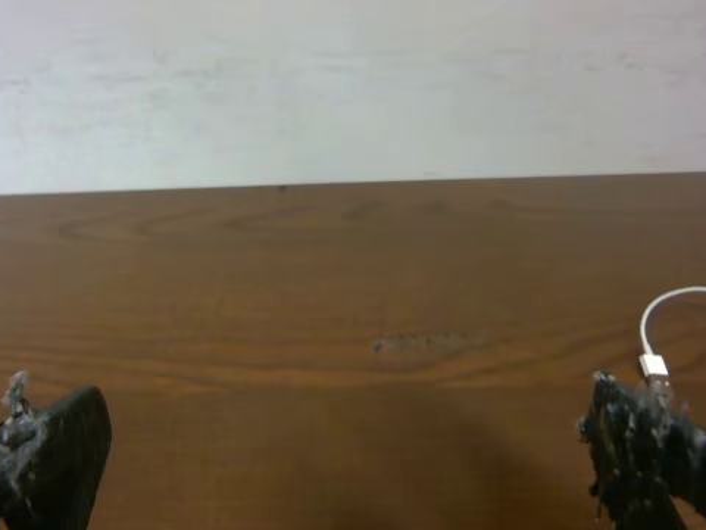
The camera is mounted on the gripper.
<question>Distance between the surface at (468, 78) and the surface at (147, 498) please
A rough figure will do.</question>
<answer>around 50 centimetres</answer>
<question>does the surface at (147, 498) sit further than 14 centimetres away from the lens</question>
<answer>yep</answer>
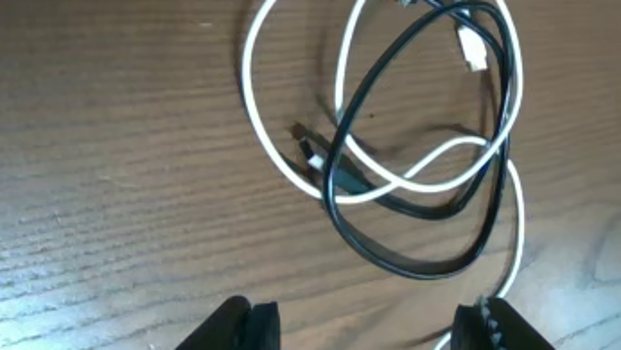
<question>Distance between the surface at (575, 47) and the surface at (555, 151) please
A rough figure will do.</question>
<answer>around 6 centimetres</answer>
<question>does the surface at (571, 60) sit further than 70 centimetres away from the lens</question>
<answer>nope</answer>
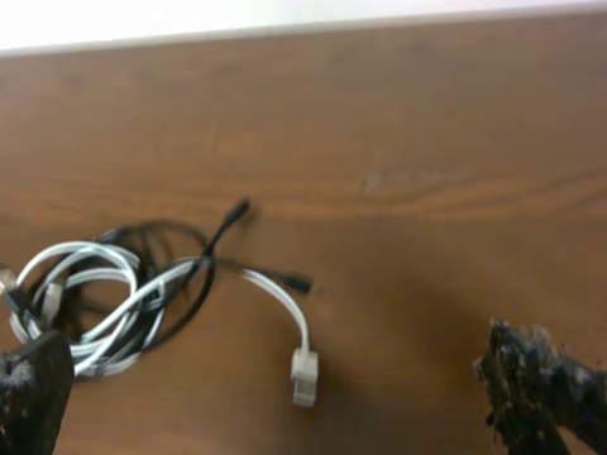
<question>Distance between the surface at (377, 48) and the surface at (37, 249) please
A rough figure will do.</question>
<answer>around 40 centimetres</answer>
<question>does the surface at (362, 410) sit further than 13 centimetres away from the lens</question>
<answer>yep</answer>
